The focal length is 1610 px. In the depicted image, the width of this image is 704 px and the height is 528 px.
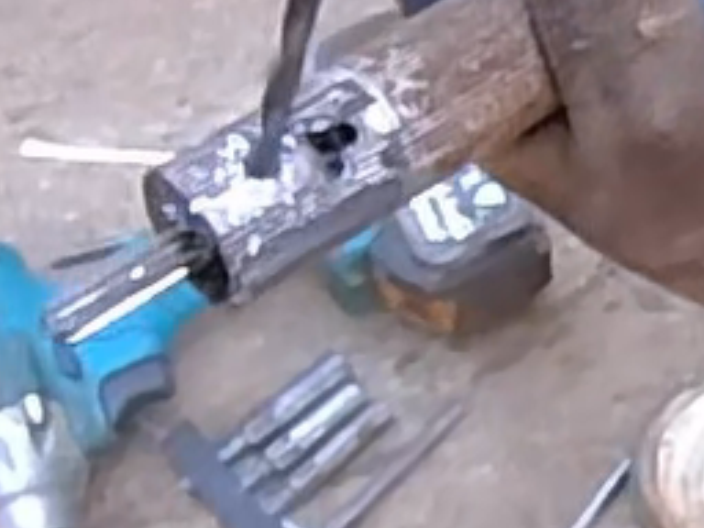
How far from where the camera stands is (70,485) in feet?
1.947

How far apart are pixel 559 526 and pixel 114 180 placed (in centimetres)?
24.0

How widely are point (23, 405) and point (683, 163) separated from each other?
383 mm

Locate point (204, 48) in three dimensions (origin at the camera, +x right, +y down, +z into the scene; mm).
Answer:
(-64, -94, 716)

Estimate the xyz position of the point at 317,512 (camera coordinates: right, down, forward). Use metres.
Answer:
(-0.013, 0.096, 0.619)

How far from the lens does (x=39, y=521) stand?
588mm

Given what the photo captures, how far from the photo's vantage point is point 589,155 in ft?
0.901

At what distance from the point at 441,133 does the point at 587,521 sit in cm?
37.3

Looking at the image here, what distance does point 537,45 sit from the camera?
0.875 ft

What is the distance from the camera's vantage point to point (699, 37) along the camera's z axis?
0.254 metres

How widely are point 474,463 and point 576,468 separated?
39 millimetres

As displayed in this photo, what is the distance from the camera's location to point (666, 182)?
10.51 inches

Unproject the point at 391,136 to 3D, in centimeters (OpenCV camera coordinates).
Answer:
(0.6, -2.0, 25.6)

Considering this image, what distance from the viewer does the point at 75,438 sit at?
1.969ft

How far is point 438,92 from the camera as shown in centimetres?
25.9

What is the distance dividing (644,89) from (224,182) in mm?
70

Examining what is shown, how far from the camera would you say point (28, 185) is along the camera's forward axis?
27.55 inches
